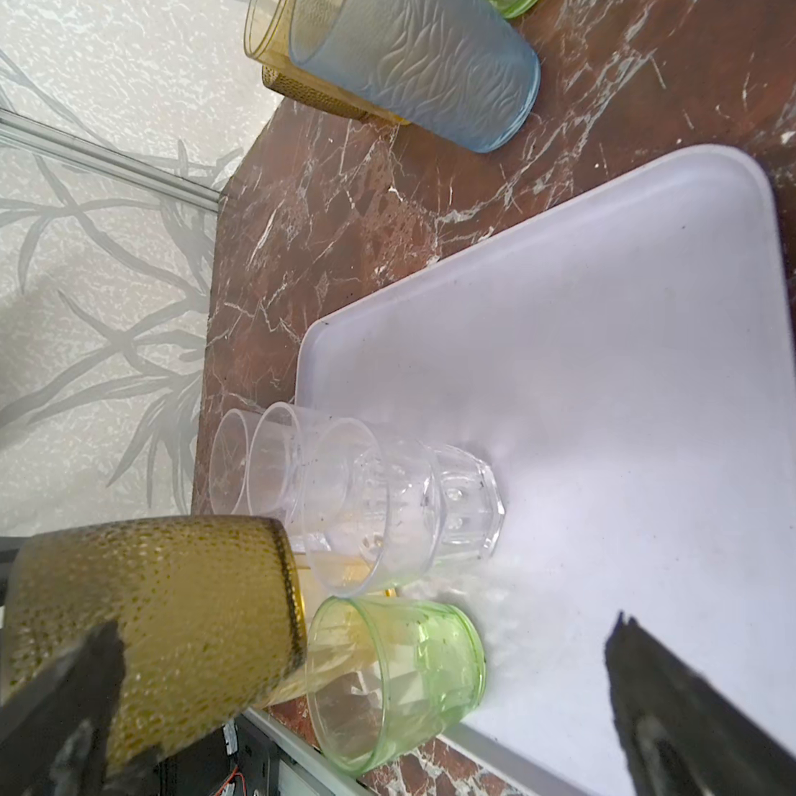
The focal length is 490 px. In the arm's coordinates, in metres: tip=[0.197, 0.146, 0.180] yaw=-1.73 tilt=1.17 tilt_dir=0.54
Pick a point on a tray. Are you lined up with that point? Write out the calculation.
Tray: pixel (586, 350)
Where the gripper would land if lowered vertically: (726, 590)
Error right in the picture ≈ -0.041 m
Error up in the picture ≈ 0.103 m
Picture right, in the arm's axes = (cos(yaw), sin(yaw)) = (cos(-1.73), sin(-1.73)) = (-0.159, -0.987)
Picture up, in the arm's axes = (-sin(yaw), cos(yaw)) = (0.987, -0.159)
Move = error right × picture right + error up × picture up = -0.041 × (-0.159, -0.987) + 0.103 × (0.987, -0.159) = (0.108, 0.024) m
Target = tip + move = (0.197, 0.146) + (0.108, 0.024) = (0.305, 0.170) m
Length of the move = √(0.108² + 0.024²) = 0.111 m
Lined up (within 0.02 m)? 0.111 ≥ 0.02, so no
